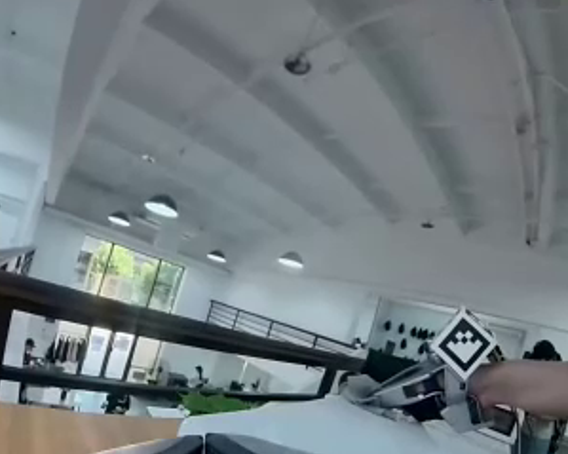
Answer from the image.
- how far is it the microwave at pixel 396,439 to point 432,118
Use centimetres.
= 385.4
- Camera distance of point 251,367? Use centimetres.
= 638.5
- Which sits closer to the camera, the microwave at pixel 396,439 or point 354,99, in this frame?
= microwave at pixel 396,439
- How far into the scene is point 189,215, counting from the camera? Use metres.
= 7.215
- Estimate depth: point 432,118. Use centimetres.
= 342.8
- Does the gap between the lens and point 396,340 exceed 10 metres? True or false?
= False
